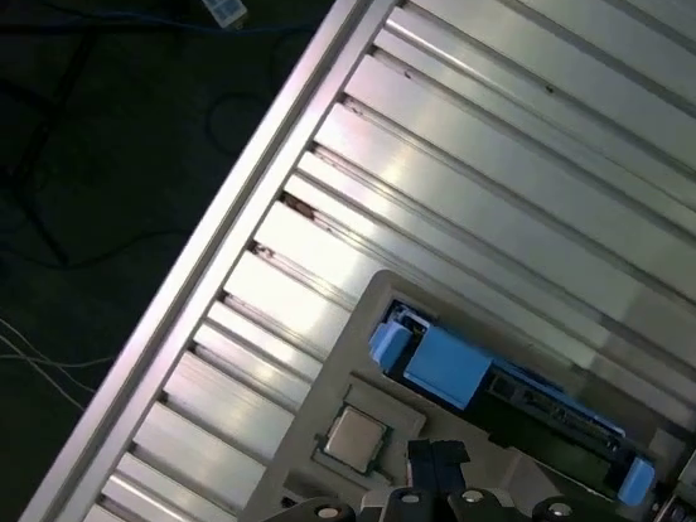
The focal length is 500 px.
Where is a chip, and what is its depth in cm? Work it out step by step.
Pixel: (353, 438)
Edges: (332, 427), (379, 452)
Apparent size = √((379 - 332)² + (452 - 427)²) = 53 px
Real size ≈ 3.4 cm
Distance = focal length · real size / apparent size = 500 · 3.4 / 53 = 32.1 cm
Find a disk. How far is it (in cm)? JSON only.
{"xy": [443, 365], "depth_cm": 18.3}
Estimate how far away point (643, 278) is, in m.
0.347
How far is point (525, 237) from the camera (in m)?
0.346
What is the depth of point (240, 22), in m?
1.175
